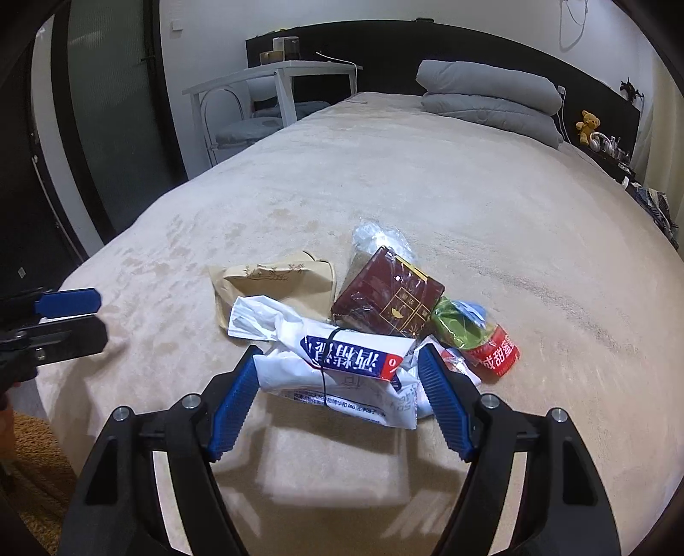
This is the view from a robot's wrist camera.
Which is further off, the point at column 207, row 322 or the point at column 137, row 163?
1: the point at column 207, row 322
2: the point at column 137, row 163
2

How far into the scene is the point at column 294, row 215, counting from the camera?
1: 134 millimetres
2: 65 millimetres
3: 275 millimetres
3

Tell me how far into the scene the point at column 500, row 205 sits, measured from the camera.
1: 201 millimetres
2: 296 millimetres
2

How far is the point at column 367, row 144 from me, looking through this camera?
1: 58 millimetres
2: 118 millimetres
3: 481 millimetres
4: 238 millimetres
3

Is the point at column 178, row 87 or the point at column 308, row 78 the nearer one?
1: the point at column 308, row 78
2: the point at column 178, row 87
2

